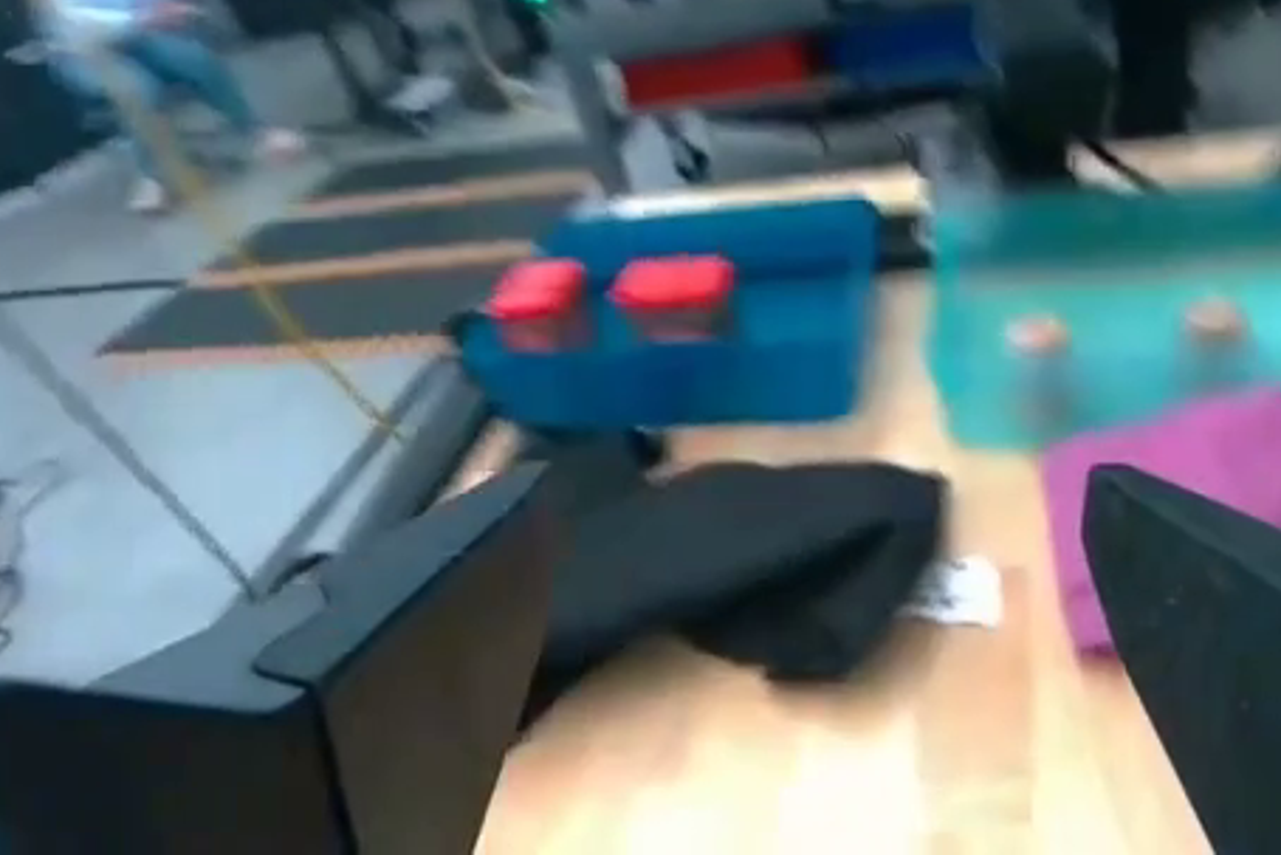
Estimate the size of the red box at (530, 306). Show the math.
Real size ≈ 5.9 cm
Endpoints: (486, 306), (579, 306)
Size in the image = 579 - 486 = 93 px
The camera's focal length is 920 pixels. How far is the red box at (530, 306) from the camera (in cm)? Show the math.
Depth = focal length · real size / size in the image = 920 · 5.9 / 93 = 58.4 cm
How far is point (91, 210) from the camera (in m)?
4.394
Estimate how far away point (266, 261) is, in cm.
337.2
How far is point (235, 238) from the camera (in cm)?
364.2
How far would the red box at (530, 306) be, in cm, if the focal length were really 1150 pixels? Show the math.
Depth = focal length · real size / size in the image = 1150 · 5.9 / 93 = 73.0 cm
